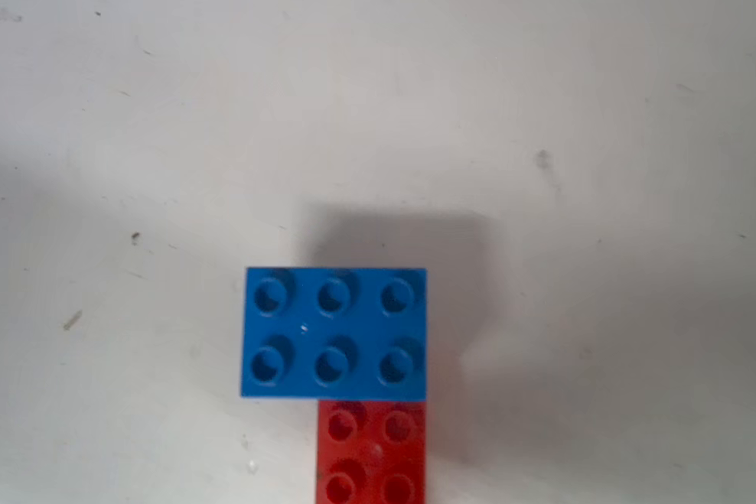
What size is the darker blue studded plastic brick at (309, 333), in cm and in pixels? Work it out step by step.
Physical span ≈ 4.3 cm
Edge pixels: (244, 333), (425, 335)
Span in pixels = √((425 - 244)² + (335 - 333)²) = 181 px
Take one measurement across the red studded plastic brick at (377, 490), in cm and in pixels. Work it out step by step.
Physical span ≈ 2.8 cm
Edge pixels: (316, 489), (423, 491)
Span in pixels = √((423 - 316)² + (491 - 489)²) = 107 px
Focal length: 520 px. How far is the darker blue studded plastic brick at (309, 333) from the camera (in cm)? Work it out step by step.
Depth = focal length · physical span / span in pixels = 520 · 4.3 / 181 = 12.4 cm
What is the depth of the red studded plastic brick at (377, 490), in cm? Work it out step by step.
Depth = focal length · physical span / span in pixels = 520 · 2.8 / 107 = 13.6 cm
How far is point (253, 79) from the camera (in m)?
0.157
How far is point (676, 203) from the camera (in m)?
0.154
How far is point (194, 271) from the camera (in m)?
0.161
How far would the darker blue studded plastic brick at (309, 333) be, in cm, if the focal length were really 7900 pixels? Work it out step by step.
Depth = focal length · physical span / span in pixels = 7900 · 4.3 / 181 = 187.7 cm
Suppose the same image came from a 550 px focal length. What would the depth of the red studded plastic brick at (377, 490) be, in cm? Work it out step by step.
Depth = focal length · physical span / span in pixels = 550 · 2.8 / 107 = 14.4 cm
